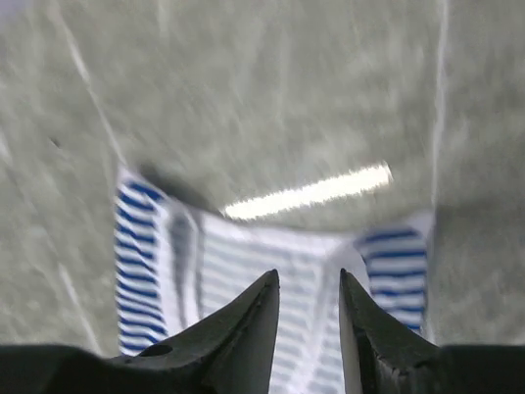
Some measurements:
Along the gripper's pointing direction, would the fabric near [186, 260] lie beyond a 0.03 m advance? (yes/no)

Yes

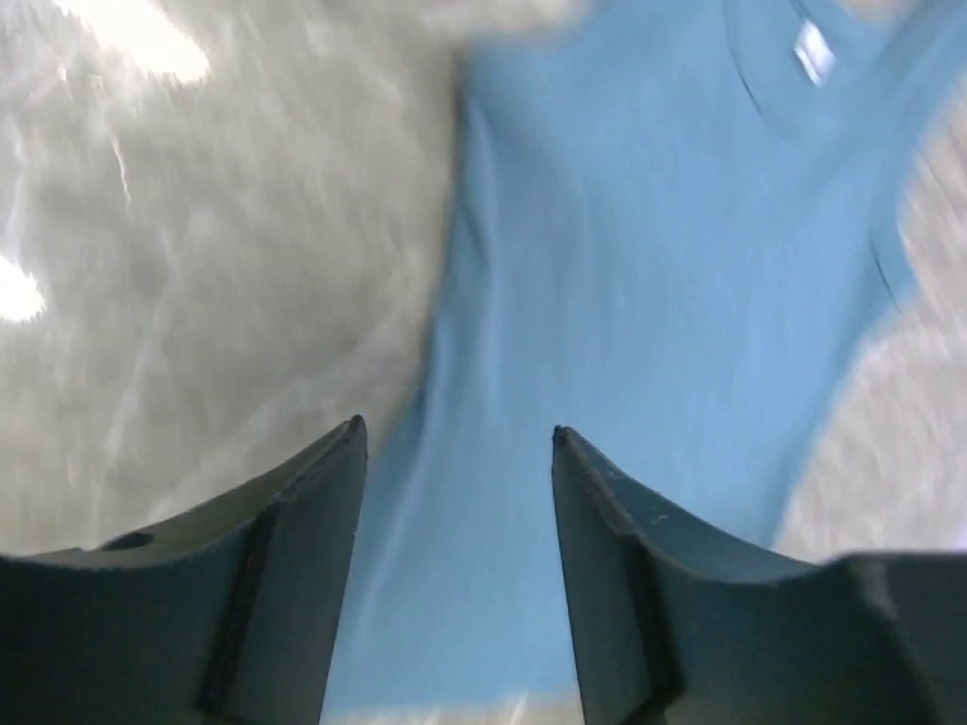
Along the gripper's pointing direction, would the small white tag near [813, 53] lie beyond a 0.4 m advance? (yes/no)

No

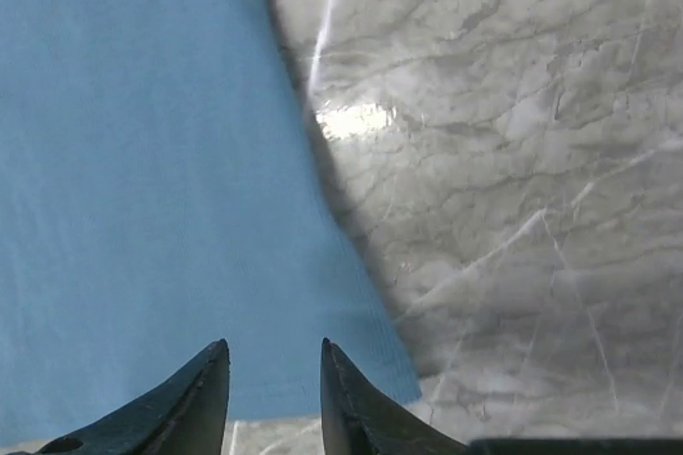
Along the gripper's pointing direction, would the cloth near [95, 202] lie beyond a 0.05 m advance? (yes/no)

Yes

